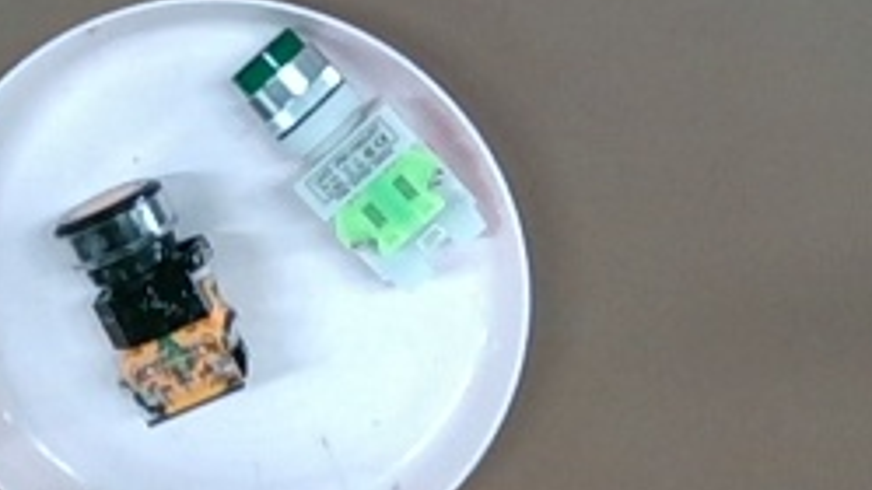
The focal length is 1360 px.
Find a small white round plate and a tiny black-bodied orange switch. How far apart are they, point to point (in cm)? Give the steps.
Small white round plate: at (22, 453), depth ≈ 43.0 cm
Tiny black-bodied orange switch: at (152, 306), depth ≈ 39.6 cm
Offset across the image ≈ 6.7 cm
Depth offset = 43.0 - 39.6 = 3.4 cm
Distance = sqrt(offset across the image^2 + depth offset^2) = sqrt(6.7^2 + 3.4^2) = 7.5 cm
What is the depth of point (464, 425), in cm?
43.3
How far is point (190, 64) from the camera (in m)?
0.41
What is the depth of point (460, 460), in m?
0.43
